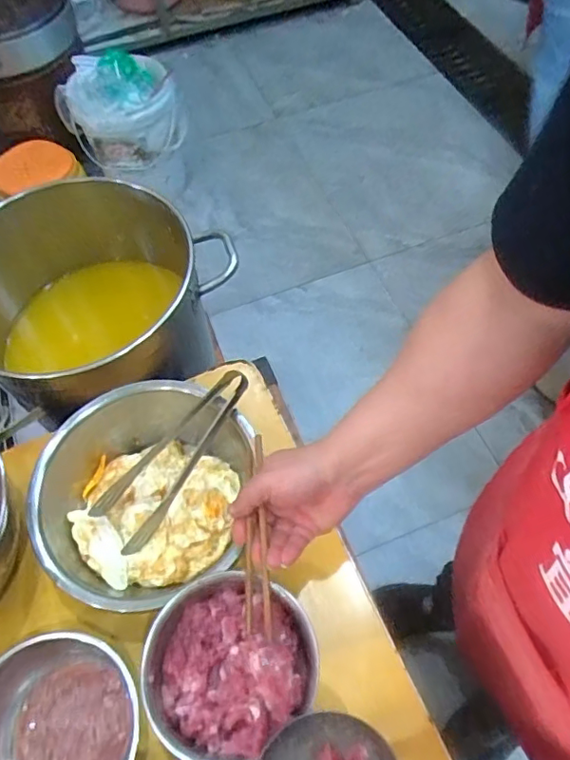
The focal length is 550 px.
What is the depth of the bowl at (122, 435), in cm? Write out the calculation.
Endpoints: (194, 382), (64, 592)
Real size: about 28.5 cm
Apparent size = sqrt((194 - 64)^2 + (592 - 382)^2) = 247 px
Distance from the camera = focal length * real size / apparent size = 550 * 28.5 / 247 = 63.5 cm
